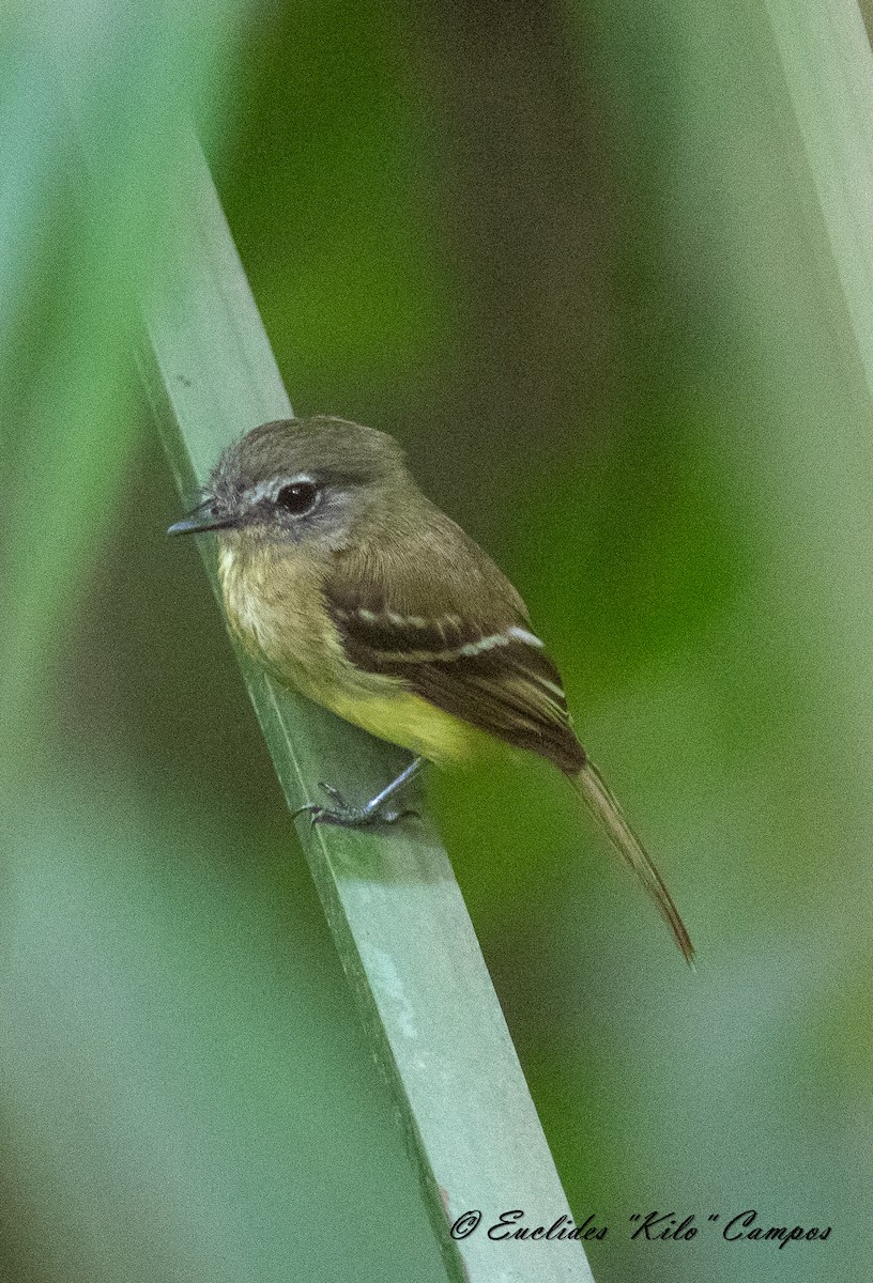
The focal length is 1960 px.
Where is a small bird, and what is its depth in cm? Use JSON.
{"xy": [387, 616], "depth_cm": 29.5}
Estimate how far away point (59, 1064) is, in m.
0.24
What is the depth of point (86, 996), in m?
0.24
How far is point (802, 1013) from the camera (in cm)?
25.8
